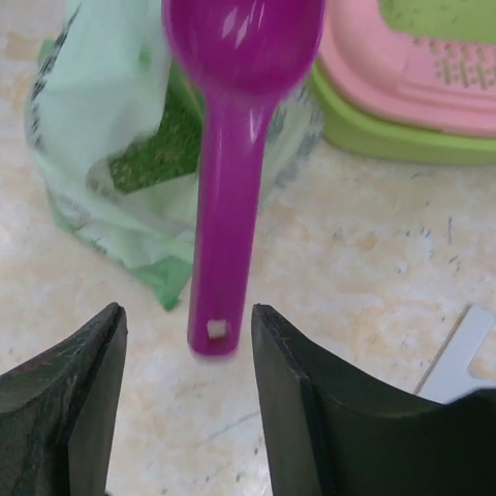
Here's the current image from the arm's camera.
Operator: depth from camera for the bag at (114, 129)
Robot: ~0.17 m.
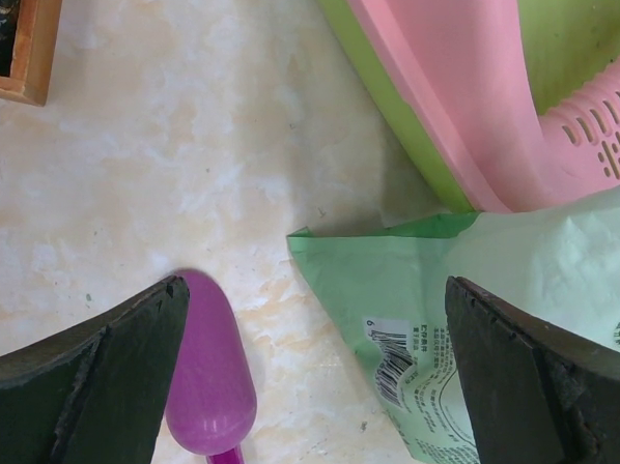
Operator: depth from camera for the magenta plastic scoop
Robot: ~0.27 m.
